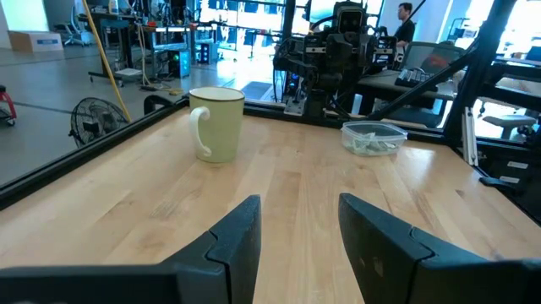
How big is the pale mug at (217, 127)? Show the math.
Physical size: about 13.6 cm
Opposite edges: (217, 87), (217, 162)
Size in pixels = 162 - 87 = 75 px
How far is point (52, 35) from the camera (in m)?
4.85
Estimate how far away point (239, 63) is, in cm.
504.1
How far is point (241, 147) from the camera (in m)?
0.56
